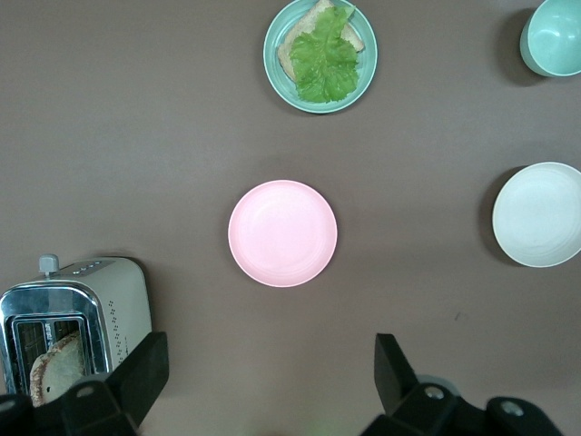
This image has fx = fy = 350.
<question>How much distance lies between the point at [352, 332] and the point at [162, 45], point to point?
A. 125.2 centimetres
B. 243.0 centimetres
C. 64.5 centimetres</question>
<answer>C</answer>
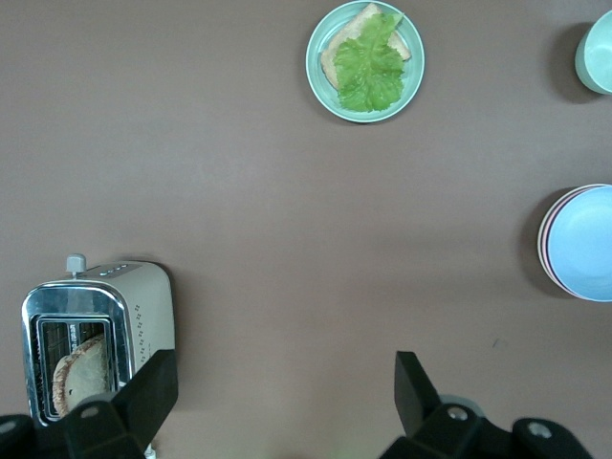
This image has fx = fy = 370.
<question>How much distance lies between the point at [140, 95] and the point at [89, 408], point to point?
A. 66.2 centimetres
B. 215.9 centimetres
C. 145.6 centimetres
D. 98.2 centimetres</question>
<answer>A</answer>
